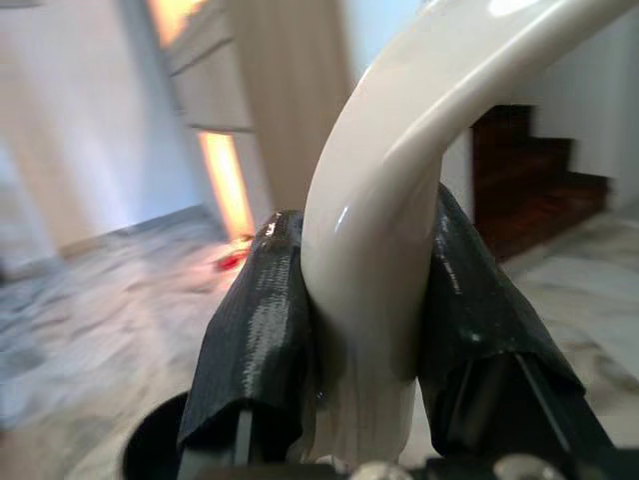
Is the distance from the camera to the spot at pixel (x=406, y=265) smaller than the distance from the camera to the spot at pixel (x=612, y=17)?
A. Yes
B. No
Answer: A
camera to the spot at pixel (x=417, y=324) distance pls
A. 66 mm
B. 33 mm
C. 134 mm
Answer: A
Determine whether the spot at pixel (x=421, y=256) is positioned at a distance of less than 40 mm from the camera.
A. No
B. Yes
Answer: A
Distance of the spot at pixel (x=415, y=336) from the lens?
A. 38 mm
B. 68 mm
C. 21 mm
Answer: B
